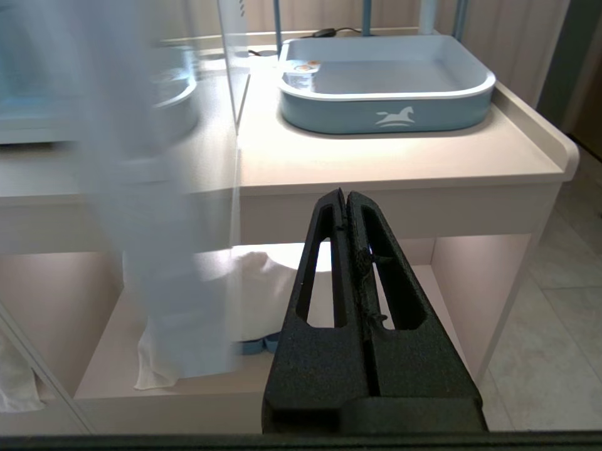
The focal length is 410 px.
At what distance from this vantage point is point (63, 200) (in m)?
0.514

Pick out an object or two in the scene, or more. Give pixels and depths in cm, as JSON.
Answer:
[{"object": "blue-and-white tray", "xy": [385, 116], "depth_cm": 58.7}]

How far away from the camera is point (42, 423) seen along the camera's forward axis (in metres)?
0.872

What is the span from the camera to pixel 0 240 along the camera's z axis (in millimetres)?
559

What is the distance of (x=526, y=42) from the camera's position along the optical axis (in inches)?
41.06

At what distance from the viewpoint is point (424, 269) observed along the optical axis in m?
1.057

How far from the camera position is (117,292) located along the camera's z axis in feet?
3.333

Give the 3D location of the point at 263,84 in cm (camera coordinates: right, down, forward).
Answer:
(-7.0, -26.1, 76.0)

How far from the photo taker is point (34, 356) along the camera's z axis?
0.737m

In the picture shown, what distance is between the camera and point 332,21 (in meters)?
1.085

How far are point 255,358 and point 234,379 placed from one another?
62 mm

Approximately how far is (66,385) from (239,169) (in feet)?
2.019

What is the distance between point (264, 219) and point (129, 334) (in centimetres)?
58.7

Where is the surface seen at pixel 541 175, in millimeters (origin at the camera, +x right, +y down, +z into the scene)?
(298, -63, 496)

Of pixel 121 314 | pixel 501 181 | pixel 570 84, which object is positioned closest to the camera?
pixel 501 181

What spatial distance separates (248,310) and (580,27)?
2265 mm

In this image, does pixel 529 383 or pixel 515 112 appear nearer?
pixel 515 112

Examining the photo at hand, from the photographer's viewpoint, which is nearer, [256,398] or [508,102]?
[508,102]
